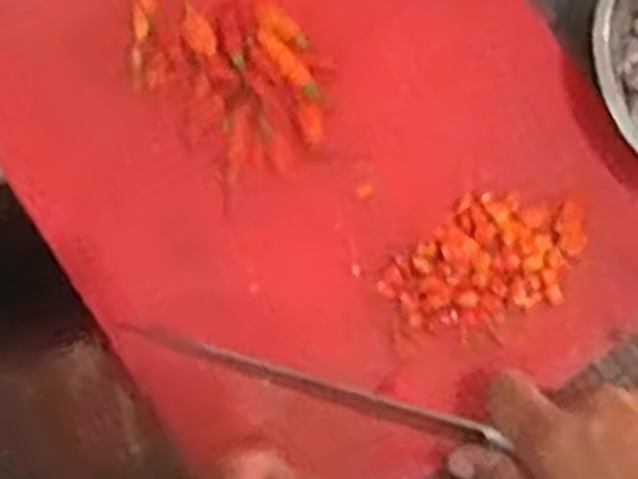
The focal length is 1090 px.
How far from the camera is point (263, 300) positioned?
1.861 feet

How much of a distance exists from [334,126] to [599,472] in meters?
0.229

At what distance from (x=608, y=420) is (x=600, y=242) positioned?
0.125 metres

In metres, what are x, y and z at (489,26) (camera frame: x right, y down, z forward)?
(0.092, -0.114, 0.586)

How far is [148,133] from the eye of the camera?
58.3 centimetres

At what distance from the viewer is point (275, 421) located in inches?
22.04

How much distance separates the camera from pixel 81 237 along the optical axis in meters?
0.574

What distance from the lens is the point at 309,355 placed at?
1.832 feet

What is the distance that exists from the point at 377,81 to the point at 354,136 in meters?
0.032

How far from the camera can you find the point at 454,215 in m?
0.568

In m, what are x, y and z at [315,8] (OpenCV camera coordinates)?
(-0.002, -0.125, 0.593)

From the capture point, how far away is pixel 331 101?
1.914 feet

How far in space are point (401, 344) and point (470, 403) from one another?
0.046 meters

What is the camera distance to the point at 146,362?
1.852 ft

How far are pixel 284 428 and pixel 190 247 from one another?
0.107 metres

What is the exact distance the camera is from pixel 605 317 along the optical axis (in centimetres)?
55.8

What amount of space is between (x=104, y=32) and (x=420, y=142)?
18.0cm

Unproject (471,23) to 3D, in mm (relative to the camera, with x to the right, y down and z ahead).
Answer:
(82, -115, 586)
